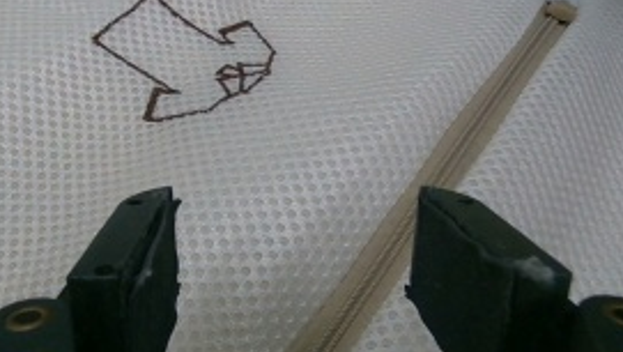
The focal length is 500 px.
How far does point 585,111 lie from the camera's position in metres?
0.197

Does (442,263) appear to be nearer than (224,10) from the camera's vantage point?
Yes

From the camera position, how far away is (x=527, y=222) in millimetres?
166

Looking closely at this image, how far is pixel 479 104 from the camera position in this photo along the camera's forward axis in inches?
7.61

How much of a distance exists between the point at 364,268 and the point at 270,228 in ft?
0.101

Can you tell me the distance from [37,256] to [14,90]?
0.201ft

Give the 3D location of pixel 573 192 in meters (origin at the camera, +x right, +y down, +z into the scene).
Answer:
(0.087, 0.006, 0.178)

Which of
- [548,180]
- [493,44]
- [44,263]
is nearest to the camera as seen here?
[44,263]

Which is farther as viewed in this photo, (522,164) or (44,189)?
(522,164)

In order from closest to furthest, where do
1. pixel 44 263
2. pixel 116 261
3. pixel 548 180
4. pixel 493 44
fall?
pixel 116 261, pixel 44 263, pixel 548 180, pixel 493 44

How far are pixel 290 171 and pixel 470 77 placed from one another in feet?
0.287

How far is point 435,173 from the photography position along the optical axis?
17.2 centimetres

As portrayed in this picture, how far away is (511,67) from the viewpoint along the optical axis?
0.678 ft

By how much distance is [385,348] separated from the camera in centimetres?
13.8

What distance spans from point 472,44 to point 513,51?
0.017 metres

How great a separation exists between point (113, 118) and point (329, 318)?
0.098 m

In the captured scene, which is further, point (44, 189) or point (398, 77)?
point (398, 77)

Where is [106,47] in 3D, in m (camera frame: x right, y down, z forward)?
(-0.077, -0.048, 0.180)

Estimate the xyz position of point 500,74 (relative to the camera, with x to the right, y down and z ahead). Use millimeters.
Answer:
(72, -39, 204)

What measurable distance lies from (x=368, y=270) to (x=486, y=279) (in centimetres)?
7.5

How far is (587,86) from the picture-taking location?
204 millimetres

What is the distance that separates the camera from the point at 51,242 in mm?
141

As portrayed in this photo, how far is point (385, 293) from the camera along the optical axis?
14.8 centimetres
